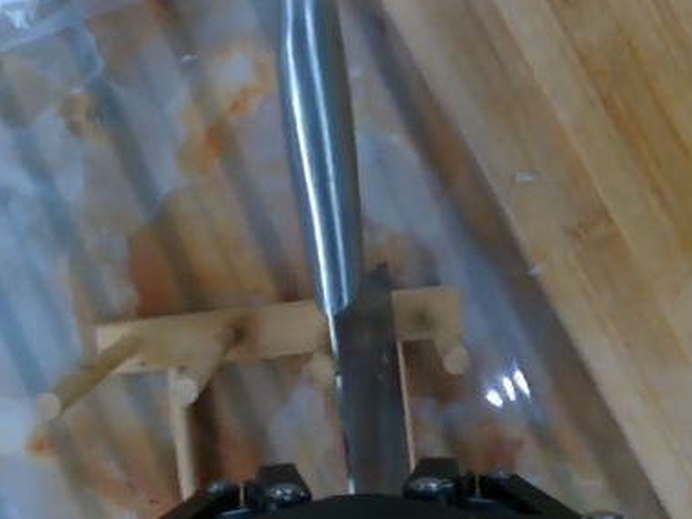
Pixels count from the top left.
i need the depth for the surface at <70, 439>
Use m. 0.377 m
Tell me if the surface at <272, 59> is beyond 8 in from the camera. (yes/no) Yes
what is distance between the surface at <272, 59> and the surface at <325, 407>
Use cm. 15.7 cm
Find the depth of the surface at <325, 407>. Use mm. 374 mm
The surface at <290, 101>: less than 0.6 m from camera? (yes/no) Yes
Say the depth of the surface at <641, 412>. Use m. 0.355 m
